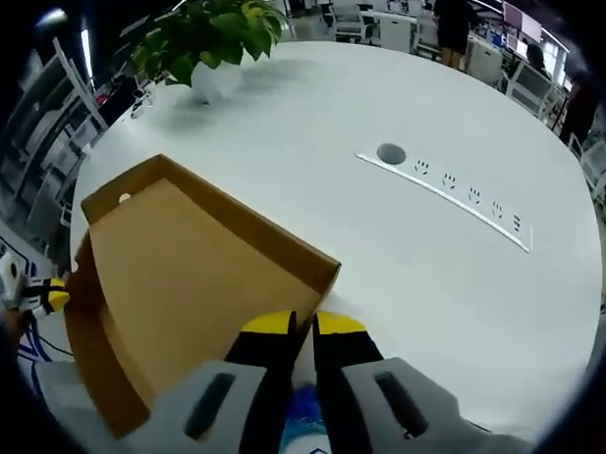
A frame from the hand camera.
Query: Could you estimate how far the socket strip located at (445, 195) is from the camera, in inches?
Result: It's 8.2 in away.
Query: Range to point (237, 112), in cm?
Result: Maybe 37.0 cm.
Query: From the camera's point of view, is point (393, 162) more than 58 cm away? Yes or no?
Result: No
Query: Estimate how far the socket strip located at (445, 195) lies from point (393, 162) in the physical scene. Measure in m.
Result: I'd say 0.081 m.
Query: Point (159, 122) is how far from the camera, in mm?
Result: The depth is 473 mm.
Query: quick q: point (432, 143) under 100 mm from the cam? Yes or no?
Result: No
